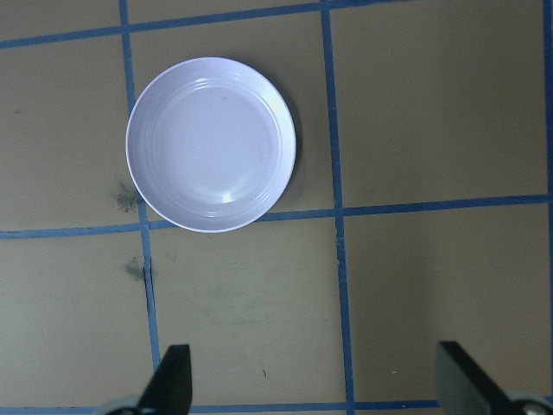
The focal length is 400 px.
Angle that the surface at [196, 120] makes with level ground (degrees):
3
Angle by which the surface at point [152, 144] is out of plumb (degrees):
63
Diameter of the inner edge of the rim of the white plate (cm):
18.8
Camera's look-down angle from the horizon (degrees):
83
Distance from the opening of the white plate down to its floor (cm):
2.3
